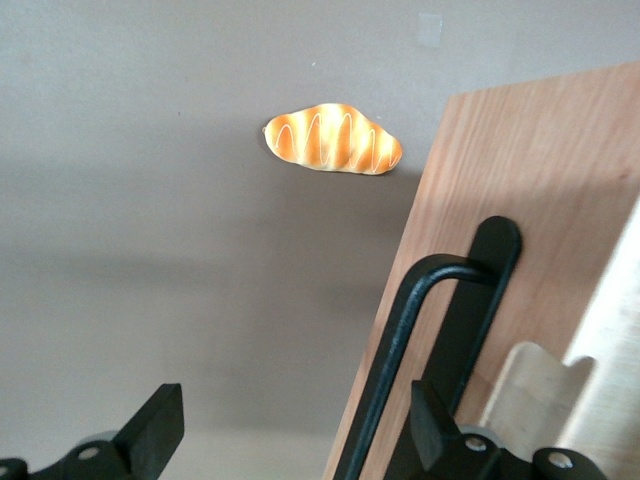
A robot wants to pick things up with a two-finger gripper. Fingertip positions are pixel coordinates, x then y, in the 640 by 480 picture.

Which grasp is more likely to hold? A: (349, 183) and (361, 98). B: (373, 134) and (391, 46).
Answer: A

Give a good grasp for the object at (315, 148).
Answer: [[329, 180], [339, 93]]

